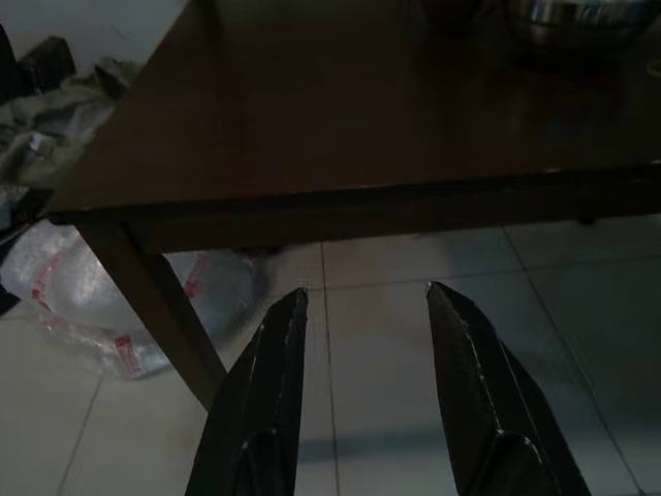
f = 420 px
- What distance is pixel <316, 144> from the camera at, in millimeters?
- 367 mm.
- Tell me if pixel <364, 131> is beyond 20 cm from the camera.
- Yes.
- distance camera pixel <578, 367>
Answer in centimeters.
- 92 cm.
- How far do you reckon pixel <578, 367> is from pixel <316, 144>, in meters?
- 0.86 m.
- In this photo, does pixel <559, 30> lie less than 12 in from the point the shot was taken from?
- No.
